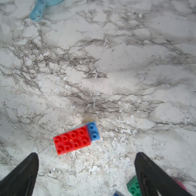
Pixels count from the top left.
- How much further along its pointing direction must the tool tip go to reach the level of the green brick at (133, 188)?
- 8.0 cm
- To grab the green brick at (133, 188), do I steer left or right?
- Right
